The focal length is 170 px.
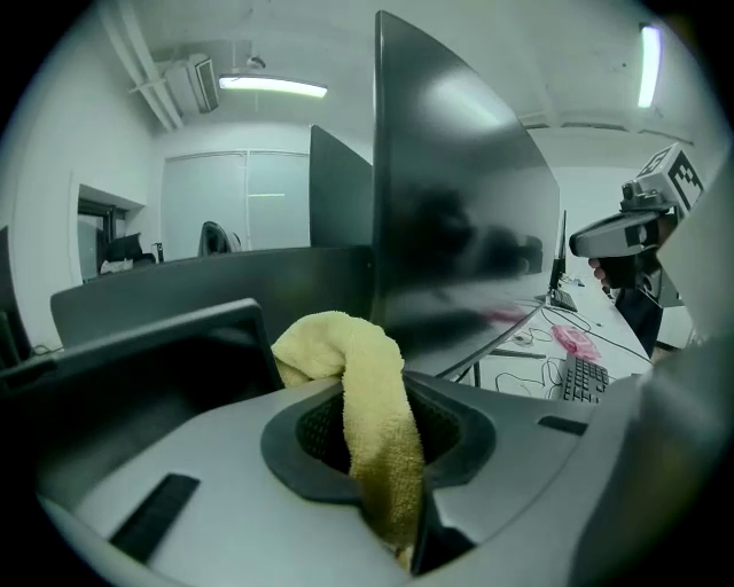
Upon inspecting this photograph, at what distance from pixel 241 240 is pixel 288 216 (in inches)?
27.53

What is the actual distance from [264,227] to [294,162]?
39.62 inches

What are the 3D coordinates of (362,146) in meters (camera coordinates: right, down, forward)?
(-0.095, -2.380, 2.372)

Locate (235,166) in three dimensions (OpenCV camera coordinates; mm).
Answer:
(-1698, -1579, 1603)

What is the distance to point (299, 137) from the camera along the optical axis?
74.16 inches

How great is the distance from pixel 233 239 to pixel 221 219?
1578 millimetres

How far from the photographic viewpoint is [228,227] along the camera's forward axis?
5.825ft

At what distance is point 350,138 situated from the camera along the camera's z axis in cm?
223.5

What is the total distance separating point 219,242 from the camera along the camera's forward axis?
0.680 meters

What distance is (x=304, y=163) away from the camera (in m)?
2.035

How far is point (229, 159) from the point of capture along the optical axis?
1532mm

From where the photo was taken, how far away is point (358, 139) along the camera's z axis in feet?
7.539

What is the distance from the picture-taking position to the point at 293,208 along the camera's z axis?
213.0cm
